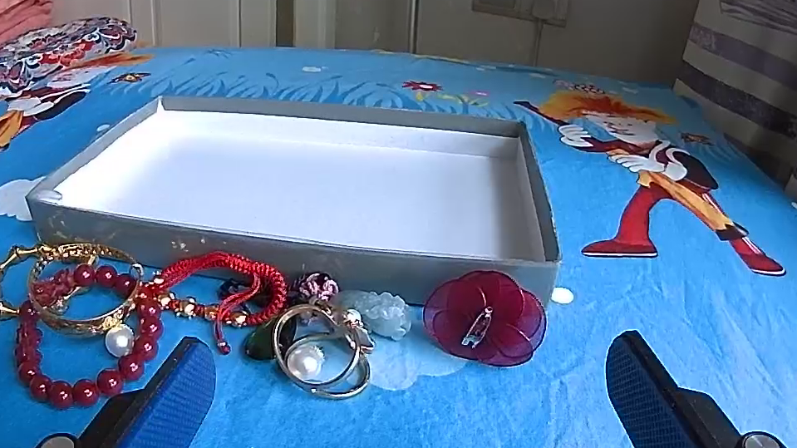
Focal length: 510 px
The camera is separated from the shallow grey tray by 0.312 m.
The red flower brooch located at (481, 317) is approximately 0.049 m in width.
